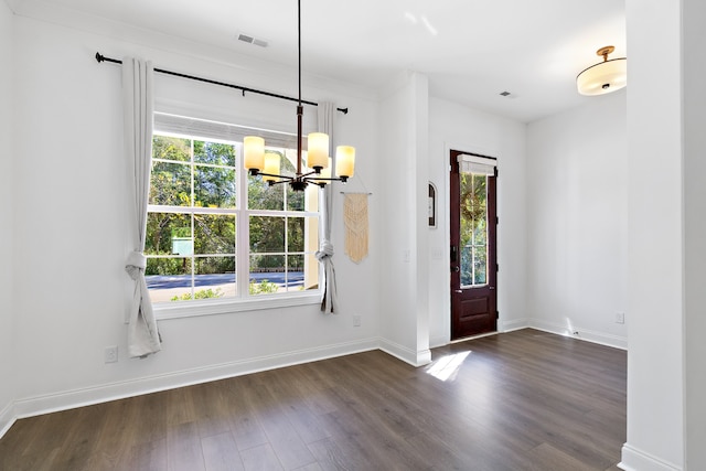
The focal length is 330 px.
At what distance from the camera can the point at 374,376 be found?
124 inches

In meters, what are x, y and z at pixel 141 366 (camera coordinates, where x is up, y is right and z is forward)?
(-1.11, -1.79, 2.79)

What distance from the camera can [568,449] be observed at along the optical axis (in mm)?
2057

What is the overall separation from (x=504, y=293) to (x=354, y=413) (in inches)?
125

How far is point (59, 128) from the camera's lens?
255cm

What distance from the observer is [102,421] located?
2359 millimetres

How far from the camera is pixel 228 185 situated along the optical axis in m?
3.26

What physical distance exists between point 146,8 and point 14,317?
8.26 feet

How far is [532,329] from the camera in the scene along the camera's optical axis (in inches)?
189

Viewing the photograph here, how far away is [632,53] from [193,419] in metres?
3.66

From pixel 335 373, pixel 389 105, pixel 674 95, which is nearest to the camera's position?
pixel 674 95

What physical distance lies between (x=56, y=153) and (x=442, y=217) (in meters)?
3.84

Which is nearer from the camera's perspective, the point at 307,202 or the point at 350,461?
the point at 350,461

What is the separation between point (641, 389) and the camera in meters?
1.81

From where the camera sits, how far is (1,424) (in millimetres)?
2215

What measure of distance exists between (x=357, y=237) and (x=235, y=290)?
145 centimetres

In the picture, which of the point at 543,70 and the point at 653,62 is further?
the point at 543,70

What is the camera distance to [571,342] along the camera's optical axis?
4.17 meters

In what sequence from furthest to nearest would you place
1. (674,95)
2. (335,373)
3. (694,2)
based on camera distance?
1. (335,373)
2. (674,95)
3. (694,2)

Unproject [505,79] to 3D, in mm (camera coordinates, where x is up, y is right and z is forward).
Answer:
(1742, 1711, 3684)

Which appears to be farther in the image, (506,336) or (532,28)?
(506,336)

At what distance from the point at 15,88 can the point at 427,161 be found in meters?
3.51

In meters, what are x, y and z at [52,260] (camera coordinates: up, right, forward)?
(-0.19, -2.30, 2.52)
